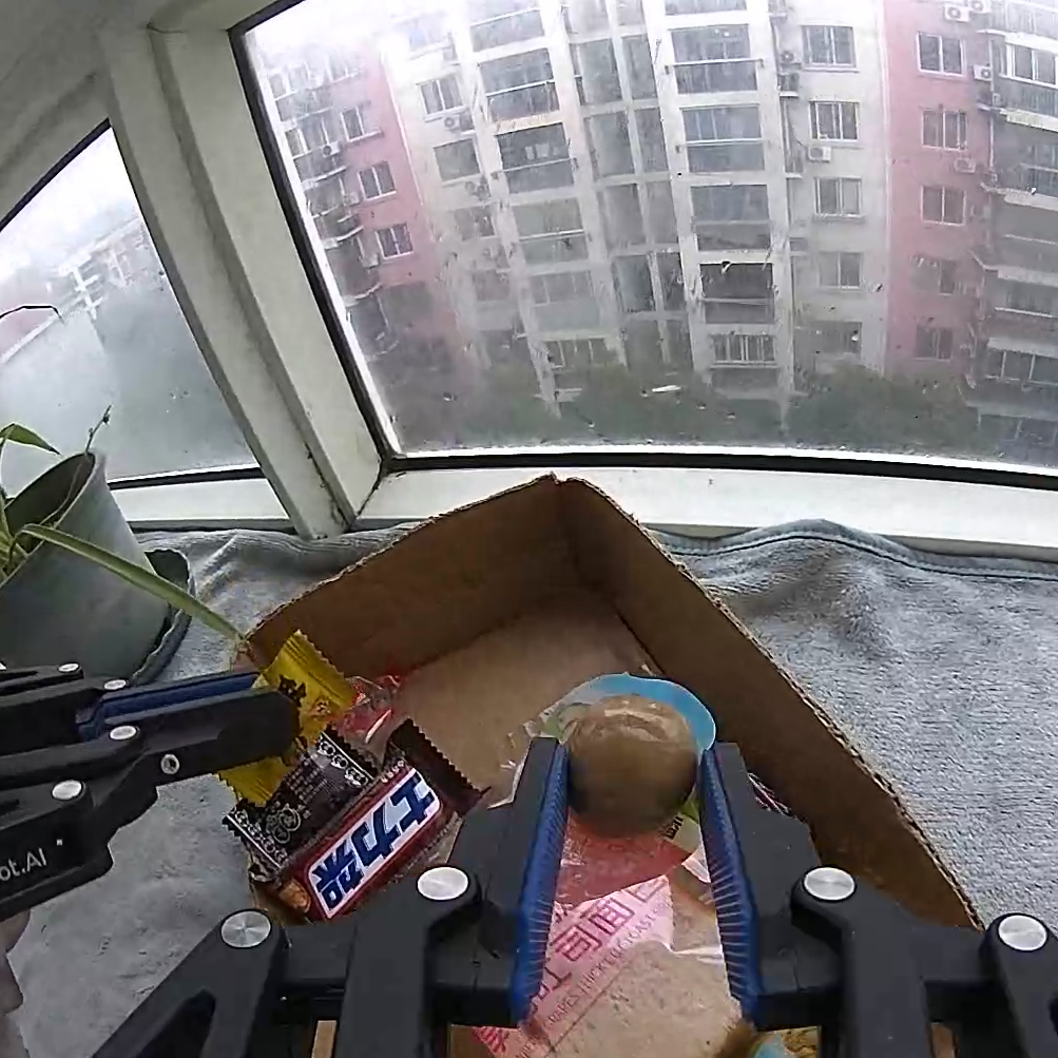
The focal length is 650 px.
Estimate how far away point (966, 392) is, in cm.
26.7
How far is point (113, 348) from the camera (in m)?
0.346
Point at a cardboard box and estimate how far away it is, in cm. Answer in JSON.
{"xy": [502, 602], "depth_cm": 29.5}
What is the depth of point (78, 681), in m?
0.133
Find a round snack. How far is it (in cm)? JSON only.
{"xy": [631, 746], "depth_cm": 11.5}
